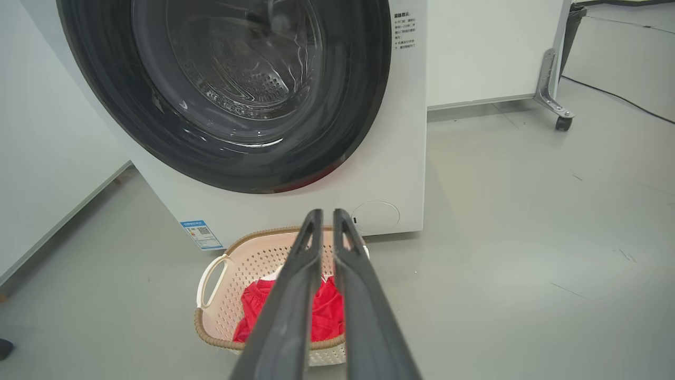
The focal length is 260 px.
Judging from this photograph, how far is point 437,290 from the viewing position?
1.755 ft

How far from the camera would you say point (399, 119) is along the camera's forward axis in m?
0.45

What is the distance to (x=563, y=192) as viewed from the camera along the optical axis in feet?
2.18

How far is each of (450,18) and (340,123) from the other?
74.6 centimetres

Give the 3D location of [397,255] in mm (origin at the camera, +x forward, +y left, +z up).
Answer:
(622, -145, -106)

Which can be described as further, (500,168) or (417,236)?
(500,168)

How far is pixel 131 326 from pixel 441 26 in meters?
1.27

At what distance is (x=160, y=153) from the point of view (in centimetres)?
48.3

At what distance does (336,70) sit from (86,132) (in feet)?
3.38

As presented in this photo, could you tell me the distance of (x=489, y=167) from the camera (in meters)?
0.81

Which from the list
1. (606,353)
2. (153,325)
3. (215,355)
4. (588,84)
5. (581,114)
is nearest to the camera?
(606,353)

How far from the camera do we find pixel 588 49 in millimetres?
1325

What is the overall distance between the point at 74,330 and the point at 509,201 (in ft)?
3.89

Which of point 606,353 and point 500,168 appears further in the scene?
point 500,168

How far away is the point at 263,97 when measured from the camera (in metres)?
0.48

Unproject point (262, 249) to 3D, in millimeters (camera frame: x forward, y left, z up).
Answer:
(563, 160, -83)

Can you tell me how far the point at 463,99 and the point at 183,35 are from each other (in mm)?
979

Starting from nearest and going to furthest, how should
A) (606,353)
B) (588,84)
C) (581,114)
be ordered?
(606,353), (581,114), (588,84)

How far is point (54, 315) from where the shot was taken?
69.7cm

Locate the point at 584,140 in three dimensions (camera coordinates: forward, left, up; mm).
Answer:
(816, -806, 232)

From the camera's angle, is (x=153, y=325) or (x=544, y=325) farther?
(x=153, y=325)

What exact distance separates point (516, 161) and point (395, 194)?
1.700ft

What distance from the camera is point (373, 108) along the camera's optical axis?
416 mm
